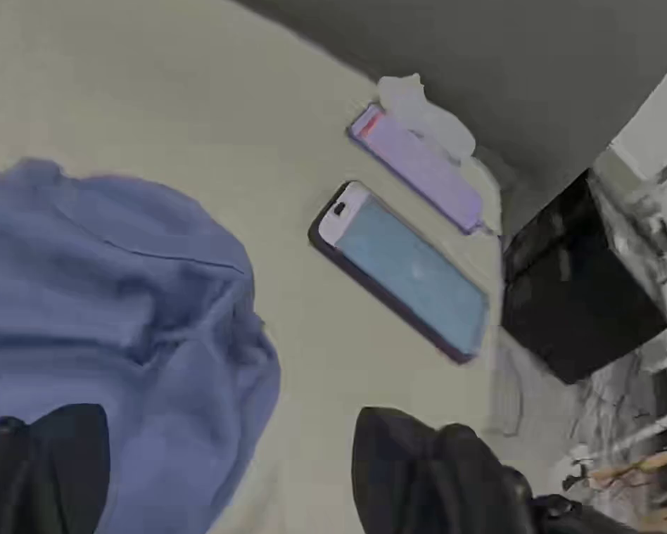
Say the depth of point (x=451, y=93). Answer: 0.480 metres
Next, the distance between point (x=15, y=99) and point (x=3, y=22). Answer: 0.151 metres
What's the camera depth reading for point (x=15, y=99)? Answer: 0.219 metres
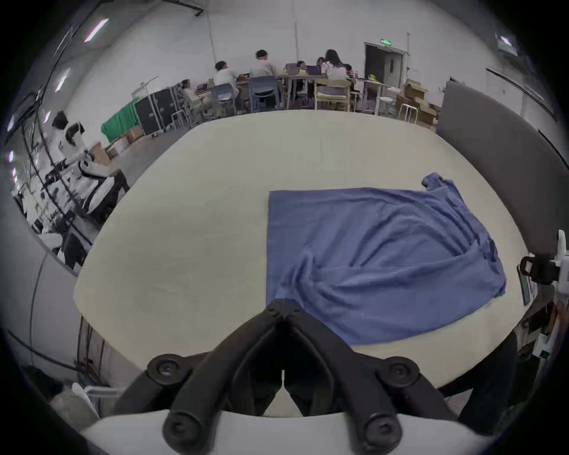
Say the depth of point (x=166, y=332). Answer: 0.231 metres
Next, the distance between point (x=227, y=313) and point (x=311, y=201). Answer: 0.313 metres
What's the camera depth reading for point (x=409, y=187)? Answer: 0.432 metres
